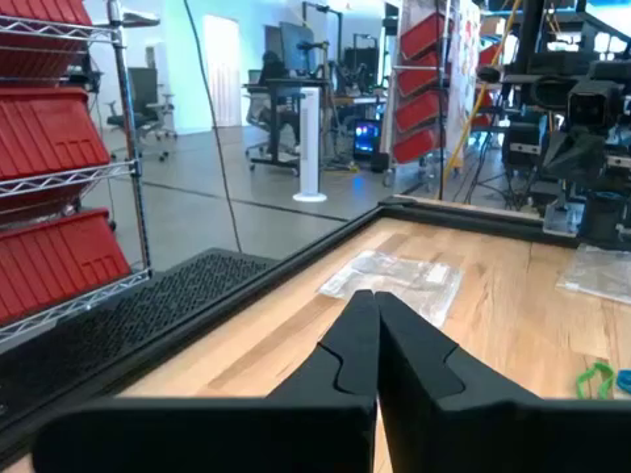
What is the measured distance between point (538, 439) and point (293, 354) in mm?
383

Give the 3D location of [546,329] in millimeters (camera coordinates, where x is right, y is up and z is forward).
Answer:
(248, -99, 441)

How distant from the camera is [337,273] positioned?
57.4 cm

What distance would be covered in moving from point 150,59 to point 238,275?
507.0cm

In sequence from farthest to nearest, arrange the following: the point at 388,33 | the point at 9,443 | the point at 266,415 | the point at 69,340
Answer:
the point at 388,33, the point at 69,340, the point at 9,443, the point at 266,415

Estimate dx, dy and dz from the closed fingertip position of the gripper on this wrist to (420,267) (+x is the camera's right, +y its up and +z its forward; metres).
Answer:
(0.132, -0.023, 0.484)

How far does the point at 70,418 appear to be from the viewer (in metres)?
0.035

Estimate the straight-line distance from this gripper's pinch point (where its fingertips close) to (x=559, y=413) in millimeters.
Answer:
75

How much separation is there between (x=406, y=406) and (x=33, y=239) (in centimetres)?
132.4

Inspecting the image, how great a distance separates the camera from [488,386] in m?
0.059

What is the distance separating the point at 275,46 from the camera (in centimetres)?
449.1

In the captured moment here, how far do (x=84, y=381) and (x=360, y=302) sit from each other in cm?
32.4

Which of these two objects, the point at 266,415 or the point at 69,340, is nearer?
the point at 266,415

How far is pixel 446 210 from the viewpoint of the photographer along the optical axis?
2.653 feet

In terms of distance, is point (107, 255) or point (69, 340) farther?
point (107, 255)

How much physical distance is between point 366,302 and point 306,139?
3.807 m

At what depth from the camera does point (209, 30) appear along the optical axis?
193.38 inches

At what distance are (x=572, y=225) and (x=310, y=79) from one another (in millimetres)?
3973

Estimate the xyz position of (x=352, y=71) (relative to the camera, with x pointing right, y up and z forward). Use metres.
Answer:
(0.426, 1.849, 4.769)

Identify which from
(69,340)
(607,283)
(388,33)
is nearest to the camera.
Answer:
(607,283)

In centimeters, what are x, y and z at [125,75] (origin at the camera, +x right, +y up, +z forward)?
(-50.0, 42.6, 114.9)

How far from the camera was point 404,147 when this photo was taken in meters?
4.147

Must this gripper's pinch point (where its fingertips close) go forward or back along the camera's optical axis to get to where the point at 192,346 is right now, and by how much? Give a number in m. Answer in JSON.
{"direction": "forward", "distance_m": 0.304}

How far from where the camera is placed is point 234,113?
203.84 inches

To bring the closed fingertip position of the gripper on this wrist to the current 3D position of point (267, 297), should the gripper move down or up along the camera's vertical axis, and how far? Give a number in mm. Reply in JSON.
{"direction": "down", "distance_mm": 53}

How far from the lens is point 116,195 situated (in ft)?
13.188

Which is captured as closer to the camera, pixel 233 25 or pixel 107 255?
pixel 107 255
